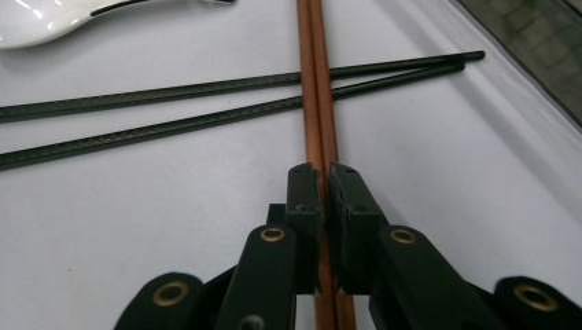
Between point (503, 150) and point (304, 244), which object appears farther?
point (503, 150)

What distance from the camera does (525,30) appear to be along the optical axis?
0.410 feet

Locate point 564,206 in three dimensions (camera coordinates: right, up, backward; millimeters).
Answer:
(112, -17, -121)

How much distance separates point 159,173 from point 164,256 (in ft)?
0.113

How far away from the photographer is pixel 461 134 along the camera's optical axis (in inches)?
5.09

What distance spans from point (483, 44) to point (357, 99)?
0.068m

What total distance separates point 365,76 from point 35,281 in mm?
164

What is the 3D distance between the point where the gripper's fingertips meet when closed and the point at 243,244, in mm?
38

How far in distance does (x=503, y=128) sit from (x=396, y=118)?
47mm

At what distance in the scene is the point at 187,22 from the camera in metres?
0.149

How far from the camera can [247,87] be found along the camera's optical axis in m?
0.137

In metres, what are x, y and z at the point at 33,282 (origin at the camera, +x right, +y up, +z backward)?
(-0.103, -0.047, -0.118)

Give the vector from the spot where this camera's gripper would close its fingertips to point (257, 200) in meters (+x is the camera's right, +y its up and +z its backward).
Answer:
(-0.023, -0.008, -0.011)

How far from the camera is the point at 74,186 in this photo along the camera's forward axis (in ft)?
0.422

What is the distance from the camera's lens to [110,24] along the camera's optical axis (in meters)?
0.151

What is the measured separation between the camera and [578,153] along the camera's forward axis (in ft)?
0.416

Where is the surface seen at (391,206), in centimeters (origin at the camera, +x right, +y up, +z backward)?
(4.1, -1.7, -12.1)

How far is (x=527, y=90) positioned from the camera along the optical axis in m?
0.135

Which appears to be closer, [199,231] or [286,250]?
[286,250]

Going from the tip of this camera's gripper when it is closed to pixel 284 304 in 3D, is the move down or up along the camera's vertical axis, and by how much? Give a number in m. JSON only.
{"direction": "down", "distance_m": 0.017}

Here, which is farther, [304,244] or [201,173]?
[201,173]

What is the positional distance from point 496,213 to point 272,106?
0.103 meters

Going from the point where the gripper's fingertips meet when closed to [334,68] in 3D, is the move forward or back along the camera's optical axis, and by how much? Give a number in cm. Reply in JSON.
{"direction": "forward", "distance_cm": 2.5}

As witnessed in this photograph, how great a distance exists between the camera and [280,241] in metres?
0.067

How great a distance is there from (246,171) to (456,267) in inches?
3.59
